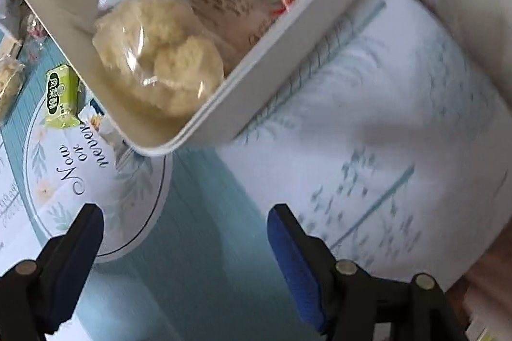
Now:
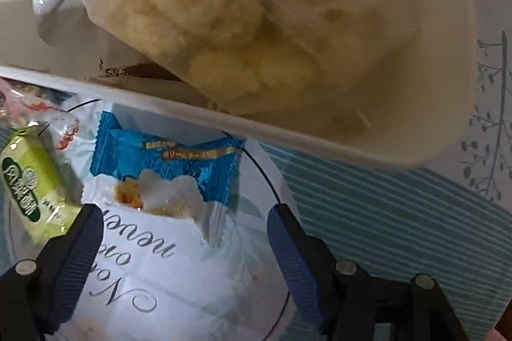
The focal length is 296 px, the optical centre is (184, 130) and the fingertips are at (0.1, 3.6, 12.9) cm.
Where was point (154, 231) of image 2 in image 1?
[103, 150]
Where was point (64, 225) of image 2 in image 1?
[64, 123]
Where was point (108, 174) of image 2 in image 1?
[93, 107]
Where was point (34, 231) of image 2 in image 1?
[48, 119]
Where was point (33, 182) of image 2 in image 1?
[61, 93]
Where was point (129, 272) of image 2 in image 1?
[80, 166]
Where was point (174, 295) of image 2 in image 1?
[93, 191]
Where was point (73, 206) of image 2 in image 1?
[73, 115]
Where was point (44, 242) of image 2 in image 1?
[50, 128]
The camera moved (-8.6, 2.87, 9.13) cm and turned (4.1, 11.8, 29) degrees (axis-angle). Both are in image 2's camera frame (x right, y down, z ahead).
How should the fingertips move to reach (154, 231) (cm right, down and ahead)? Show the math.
Same point in image 1: (103, 150)
Lens distortion: small
With the camera's turn undone = (103, 150) rotated by (-4.1, -11.8, -29) degrees = (62, 229)
Shift in x = 62 - 154 = -92 px
Pixels from centre = 62 - 184 = -122 px
Depth = (focal length * move right - pixels from centre * move ahead) / shift = (296 * (-8.6) - (-122) * 9.13) / (-92) = (-2545.6 - (-1113.86)) / (-92) = -1431.74 / (-92) = 15.6 cm
Right of the camera ~ -1.7 cm
Down from the camera ~ 5.6 cm
From the fingertips = (right, down, depth) - fingertips = (-1.7, 5.6, 15.6) - (0.1, 3.6, 12.9) = (-1.8, 2.0, 2.7) cm
Would the fingertips close on that exact spot? no
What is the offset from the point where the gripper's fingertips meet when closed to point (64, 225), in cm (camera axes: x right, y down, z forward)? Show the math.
Same point in image 1: (64, 123)
Lens distortion: significant, but it mostly cancels in the depth
With the camera's turn undone = (64, 123) rotated by (-4.1, -11.8, -29) degrees = (6, 226)
Shift in x = 6 - 64 = -58 px
Pixels from centre = 6 - 184 = -178 px
Depth = (focal length * move right - pixels from centre * move ahead) / shift = (296 * (-8.6) - (-178) * 9.13) / (-58) = (-2545.6 - (-1625.14)) / (-58) = -920.46 / (-58) = 15.9 cm
Right of the camera ~ -7.2 cm
Down from the camera ~ 5.7 cm
From the fingertips = (right, down, depth) - fingertips = (-7.2, 5.7, 15.9) - (0.1, 3.6, 12.9) = (-7.3, 2.1, 3.0) cm
Would the fingertips close on that exact spot? no
